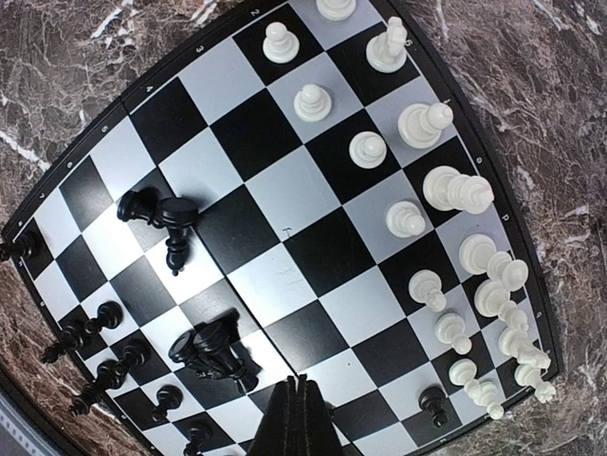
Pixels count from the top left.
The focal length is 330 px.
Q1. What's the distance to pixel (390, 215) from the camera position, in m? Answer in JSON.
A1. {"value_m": 0.136}

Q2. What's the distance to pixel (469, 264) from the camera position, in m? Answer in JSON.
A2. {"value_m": 0.134}

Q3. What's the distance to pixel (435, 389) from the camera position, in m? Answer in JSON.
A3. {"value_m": 0.154}

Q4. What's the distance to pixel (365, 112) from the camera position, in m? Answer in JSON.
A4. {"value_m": 0.134}

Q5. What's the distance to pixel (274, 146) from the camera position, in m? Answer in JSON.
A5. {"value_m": 0.140}

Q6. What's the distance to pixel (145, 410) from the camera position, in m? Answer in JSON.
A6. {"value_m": 0.174}

